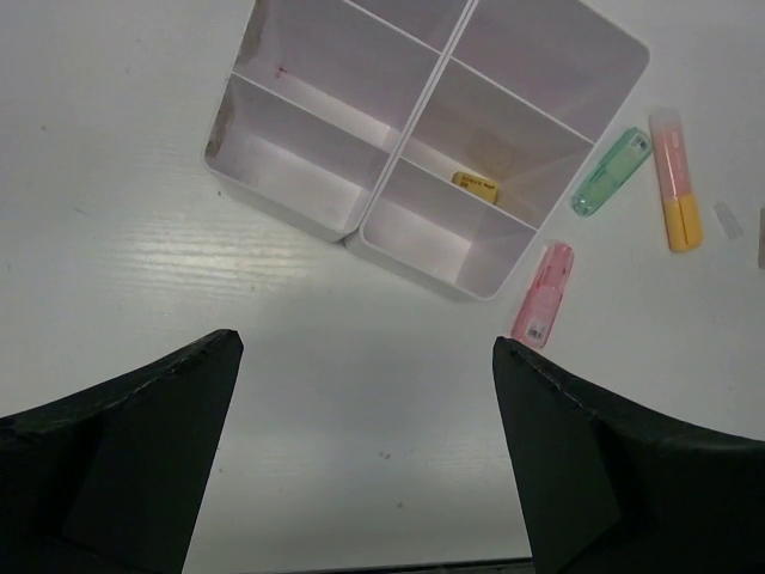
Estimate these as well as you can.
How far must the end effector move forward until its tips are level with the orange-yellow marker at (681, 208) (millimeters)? 212
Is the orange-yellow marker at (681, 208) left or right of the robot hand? right
